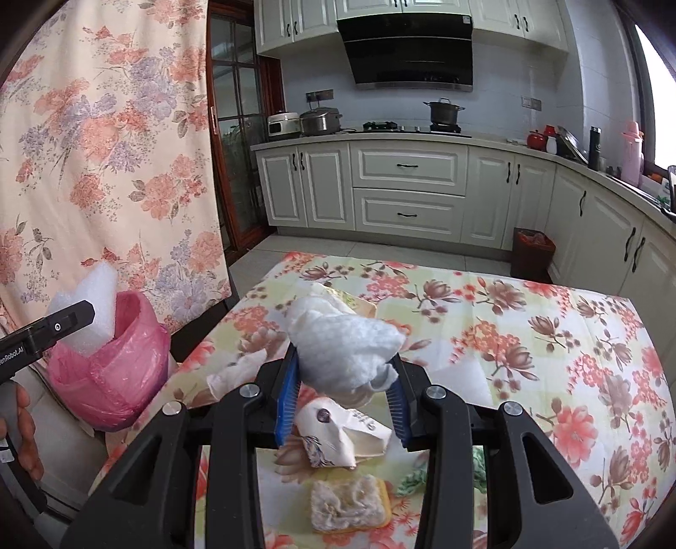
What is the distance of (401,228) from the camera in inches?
67.08

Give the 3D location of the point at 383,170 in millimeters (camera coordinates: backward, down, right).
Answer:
(-1531, -688, 277)

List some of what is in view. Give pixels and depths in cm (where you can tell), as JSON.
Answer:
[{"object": "crumpled white tissue wad", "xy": [342, 346], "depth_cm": 9.3}, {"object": "crumpled printed paper wrapper", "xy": [342, 435], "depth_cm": 19.0}, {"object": "black range hood", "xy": [410, 51]}]

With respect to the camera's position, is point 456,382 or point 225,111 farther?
point 225,111

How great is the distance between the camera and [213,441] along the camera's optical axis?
0.052 metres

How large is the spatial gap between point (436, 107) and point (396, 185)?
25.03 inches

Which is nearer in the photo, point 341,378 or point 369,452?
point 341,378

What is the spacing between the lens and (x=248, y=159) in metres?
1.935

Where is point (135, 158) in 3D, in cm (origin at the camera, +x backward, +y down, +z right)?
(-41.4, -28.0, -47.1)

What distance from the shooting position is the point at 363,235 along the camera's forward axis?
1.865 meters

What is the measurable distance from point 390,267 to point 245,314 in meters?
0.271

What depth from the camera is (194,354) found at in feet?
1.104

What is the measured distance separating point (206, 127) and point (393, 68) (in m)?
1.601

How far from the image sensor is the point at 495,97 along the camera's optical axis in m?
1.334

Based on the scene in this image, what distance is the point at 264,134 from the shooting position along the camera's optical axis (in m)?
2.051

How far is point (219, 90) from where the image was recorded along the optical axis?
57.34 inches

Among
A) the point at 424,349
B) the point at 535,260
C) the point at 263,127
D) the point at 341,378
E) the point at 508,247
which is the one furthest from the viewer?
the point at 263,127

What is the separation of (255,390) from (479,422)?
71 mm
